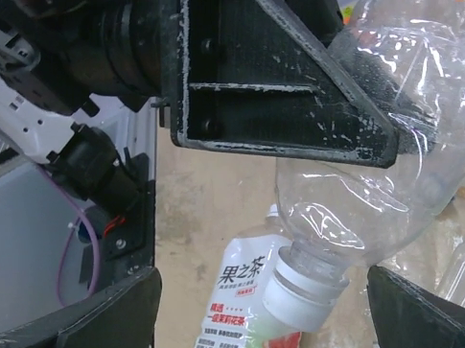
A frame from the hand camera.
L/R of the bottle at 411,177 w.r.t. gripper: right
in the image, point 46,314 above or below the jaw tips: below
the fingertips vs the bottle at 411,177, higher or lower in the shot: lower
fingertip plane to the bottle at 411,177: 1.8 cm
